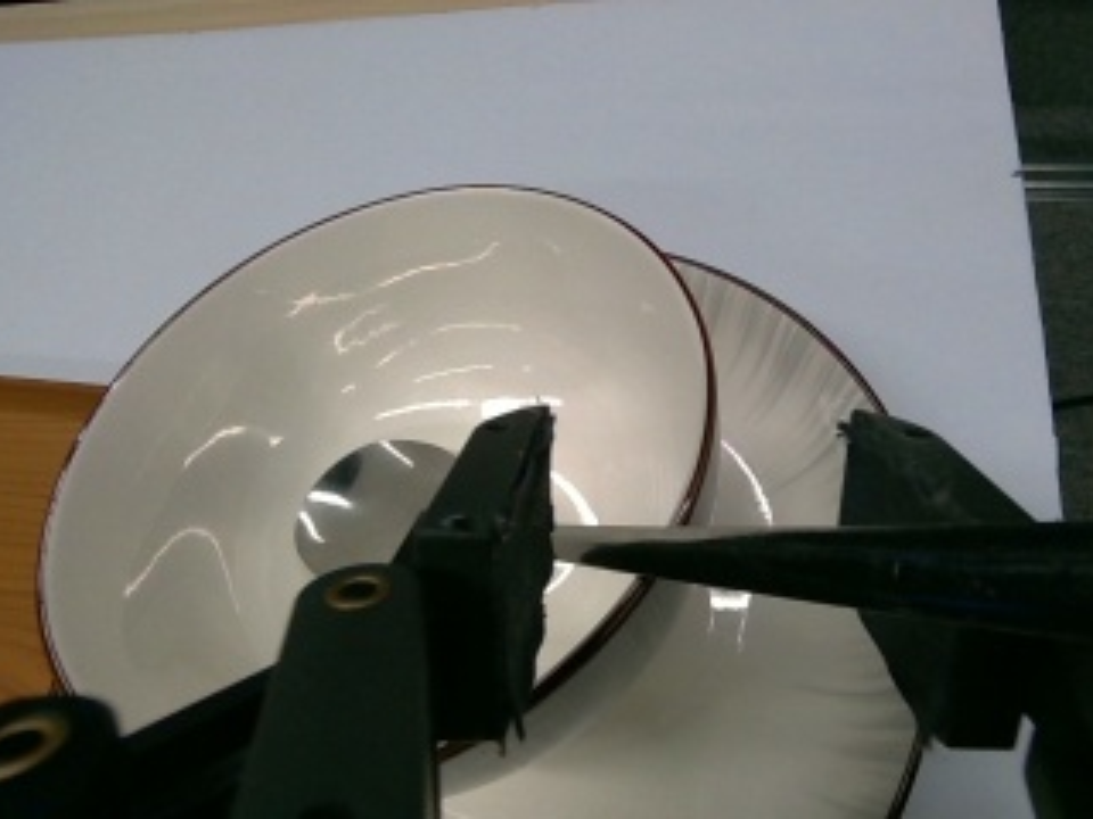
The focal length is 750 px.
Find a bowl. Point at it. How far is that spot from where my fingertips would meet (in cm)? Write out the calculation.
Where the fingertips would meet: pixel (682, 452), depth ~ 11.2 cm
Bowl: pixel (455, 305), depth ~ 16.5 cm
Ahead = object depth - fingertip depth = 16.5 - 11.2 = 5.3 cm
Right of the fingertips ~ -4.6 cm
Down from the fingertips ~ -3.0 cm
Distance = sqrt(ahead**2 + right**2 + down**2) = sqrt(5.3**2 + (-4.6)**2 + (-3.0)**2) = 7.6 cm
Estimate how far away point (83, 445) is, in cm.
13.1
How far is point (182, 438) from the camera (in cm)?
14.3
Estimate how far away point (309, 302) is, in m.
0.157
